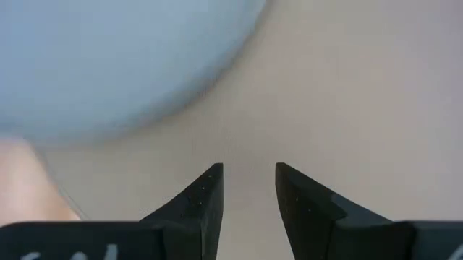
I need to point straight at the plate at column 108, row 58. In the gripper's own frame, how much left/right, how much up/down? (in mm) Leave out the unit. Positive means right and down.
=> [-80, -48]
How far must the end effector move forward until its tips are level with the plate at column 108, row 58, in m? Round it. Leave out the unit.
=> 0.05
